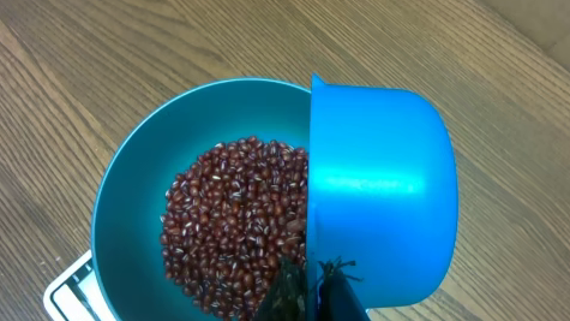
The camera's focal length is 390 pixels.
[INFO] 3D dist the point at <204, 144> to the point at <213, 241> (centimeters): 7
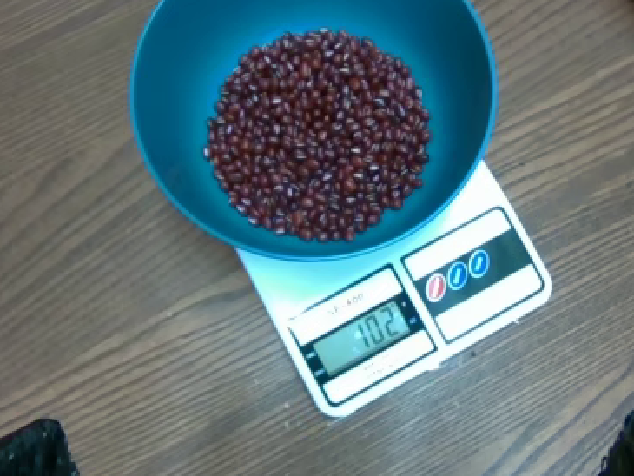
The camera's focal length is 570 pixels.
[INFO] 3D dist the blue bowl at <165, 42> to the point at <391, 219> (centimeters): 14
